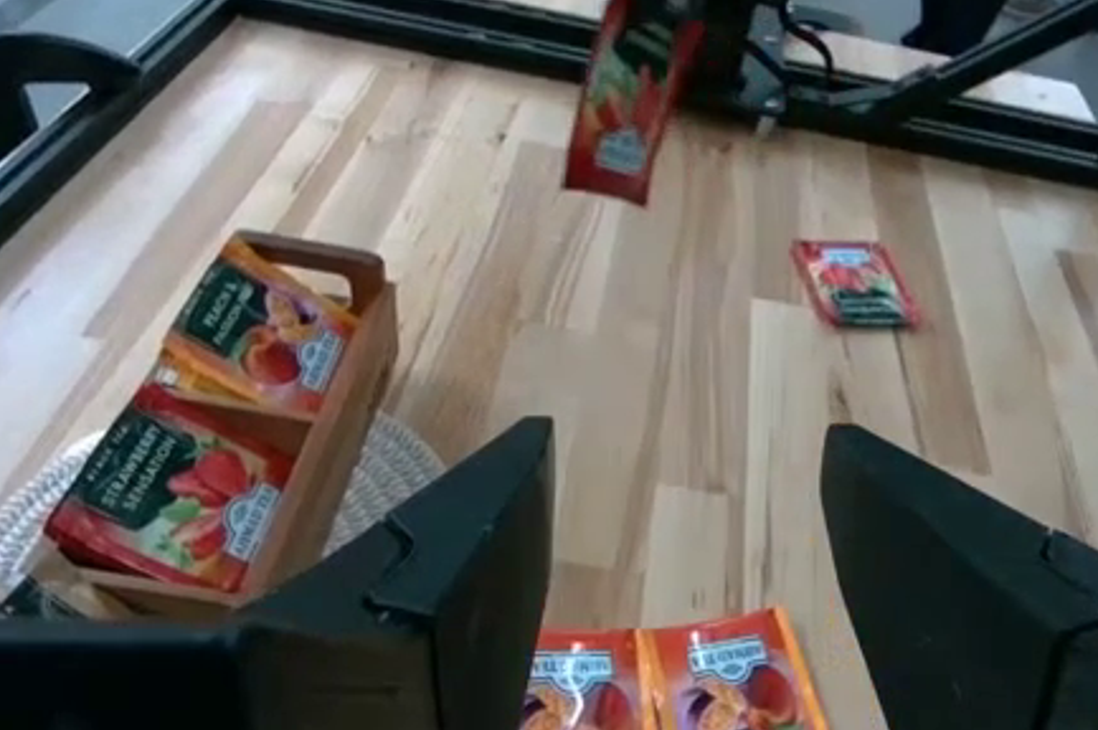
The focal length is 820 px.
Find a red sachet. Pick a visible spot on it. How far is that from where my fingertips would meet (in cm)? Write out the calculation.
Where the fingertips would meet: pixel (708, 464), depth: about 11.0 cm
Red sachet: pixel (645, 49), depth: about 28.3 cm
Forward = object depth - fingertip depth = 28.3 - 11.0 = 17.3 cm
Right of the fingertips: about -0.6 cm
Down from the fingertips: about -11.3 cm
Total distance = sqrt(forward^2 + right^2 + down^2) = sqrt(17.3^2 + (-0.6)^2 + (-11.3)^2) = 20.7 cm
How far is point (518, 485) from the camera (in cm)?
8.3
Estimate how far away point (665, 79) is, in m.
0.287
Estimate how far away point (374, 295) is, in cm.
37.8
